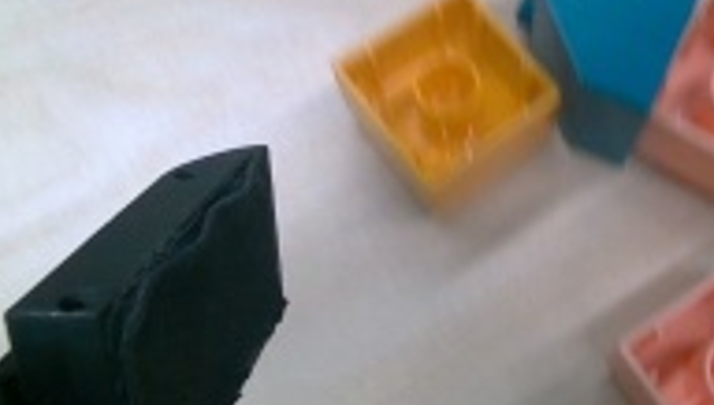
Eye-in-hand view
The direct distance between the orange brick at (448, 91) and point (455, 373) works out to 5.5 cm.
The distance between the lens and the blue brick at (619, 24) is 14.1 cm.
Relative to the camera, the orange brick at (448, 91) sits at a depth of 15.8 cm.
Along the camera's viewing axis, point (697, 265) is 15.7 cm out.
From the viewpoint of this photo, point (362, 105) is 15.4 cm away.
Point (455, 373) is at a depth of 15.9 cm.
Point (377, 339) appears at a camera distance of 16.4 cm.
